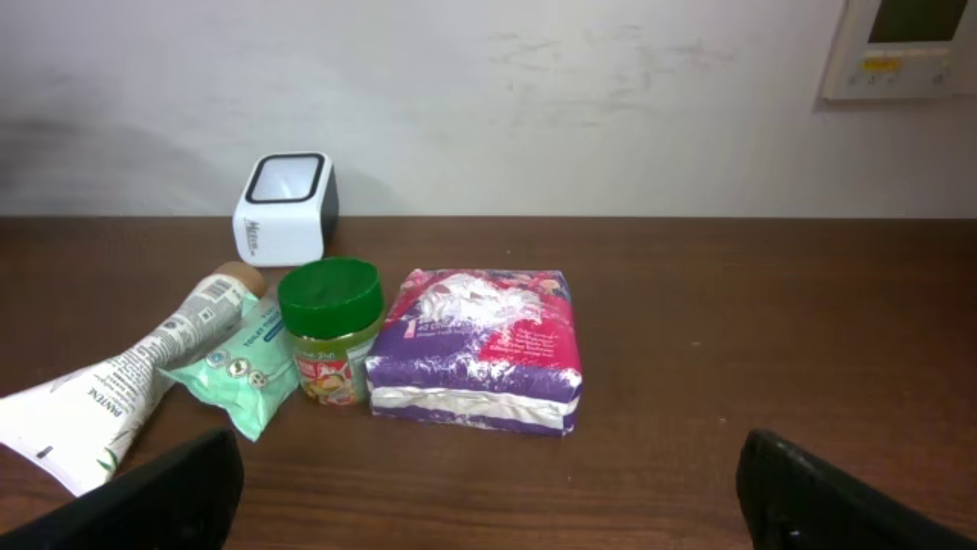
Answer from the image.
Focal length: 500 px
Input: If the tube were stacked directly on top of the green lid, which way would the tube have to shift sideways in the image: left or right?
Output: right
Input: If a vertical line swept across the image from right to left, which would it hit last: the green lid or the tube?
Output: the tube
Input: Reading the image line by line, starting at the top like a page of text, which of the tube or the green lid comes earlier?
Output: the green lid
